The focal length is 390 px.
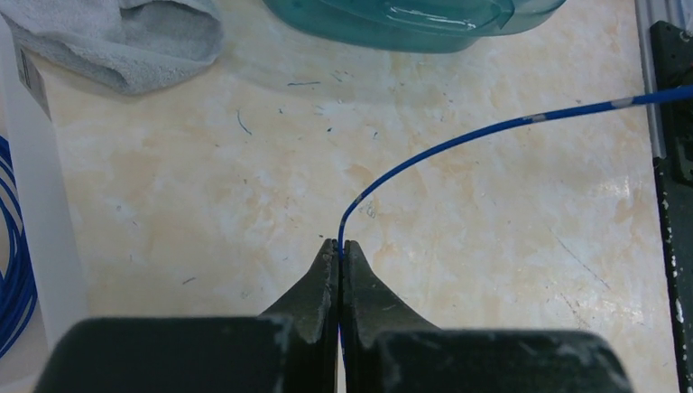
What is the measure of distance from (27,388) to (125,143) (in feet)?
0.433

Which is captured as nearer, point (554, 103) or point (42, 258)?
point (42, 258)

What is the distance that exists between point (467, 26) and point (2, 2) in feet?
0.859

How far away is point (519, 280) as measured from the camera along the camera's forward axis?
0.918 ft

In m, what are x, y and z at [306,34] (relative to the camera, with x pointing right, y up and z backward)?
(-0.030, 0.121, -0.292)

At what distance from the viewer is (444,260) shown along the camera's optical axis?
0.874 feet

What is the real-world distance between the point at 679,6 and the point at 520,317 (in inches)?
18.34

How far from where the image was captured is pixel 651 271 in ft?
1.057

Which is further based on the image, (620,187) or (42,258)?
(620,187)

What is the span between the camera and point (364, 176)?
269 mm

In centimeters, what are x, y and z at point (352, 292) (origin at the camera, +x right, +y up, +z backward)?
(0.1, -2.3, -9.5)

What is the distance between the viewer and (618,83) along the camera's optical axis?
39.2cm

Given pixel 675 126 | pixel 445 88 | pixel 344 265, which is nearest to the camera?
pixel 344 265

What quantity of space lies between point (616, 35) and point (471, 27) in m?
0.281

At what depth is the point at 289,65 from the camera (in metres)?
0.279

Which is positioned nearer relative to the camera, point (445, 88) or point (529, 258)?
point (529, 258)

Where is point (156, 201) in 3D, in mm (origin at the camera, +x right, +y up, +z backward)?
(-109, -3, -222)

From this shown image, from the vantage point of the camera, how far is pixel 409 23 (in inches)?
9.33

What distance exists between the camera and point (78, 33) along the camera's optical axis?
0.215 meters

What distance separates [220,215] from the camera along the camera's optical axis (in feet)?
0.755

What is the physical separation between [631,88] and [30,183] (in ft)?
1.623

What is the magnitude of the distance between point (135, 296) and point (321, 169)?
13.2 cm

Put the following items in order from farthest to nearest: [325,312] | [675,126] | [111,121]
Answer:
1. [675,126]
2. [111,121]
3. [325,312]
